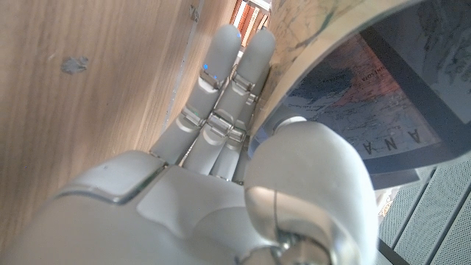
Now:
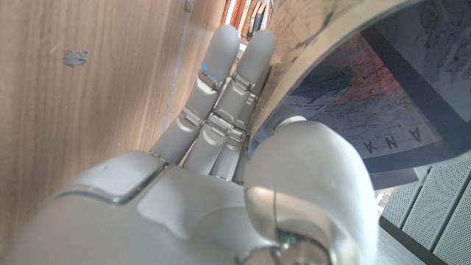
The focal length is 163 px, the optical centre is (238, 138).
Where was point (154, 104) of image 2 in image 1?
[154, 111]
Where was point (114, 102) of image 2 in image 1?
[112, 109]
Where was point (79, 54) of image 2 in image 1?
[79, 61]
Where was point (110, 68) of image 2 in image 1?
[110, 75]
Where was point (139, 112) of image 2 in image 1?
[137, 119]
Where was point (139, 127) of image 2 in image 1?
[136, 134]
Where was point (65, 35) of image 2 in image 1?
[65, 42]
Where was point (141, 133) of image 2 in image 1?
[138, 139]
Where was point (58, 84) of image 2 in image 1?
[53, 91]
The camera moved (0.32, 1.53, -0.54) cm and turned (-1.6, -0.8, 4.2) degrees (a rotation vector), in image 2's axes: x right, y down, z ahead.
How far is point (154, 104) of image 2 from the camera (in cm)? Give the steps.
In image 1: (154, 111)
Lens distortion: small
Corrected for the turn = (154, 111) rotated by (1.6, 0.8, -4.2) degrees = (155, 113)
Parallax in y = 113 − 104 = 9 px, too small to triangulate
Depth by eye ≈ 31.0 cm
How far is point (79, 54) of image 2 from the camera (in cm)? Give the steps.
In image 1: (79, 61)
Lens distortion: small, but non-square pixels can throw off triangulation
Depth by eye ≈ 15.3 cm
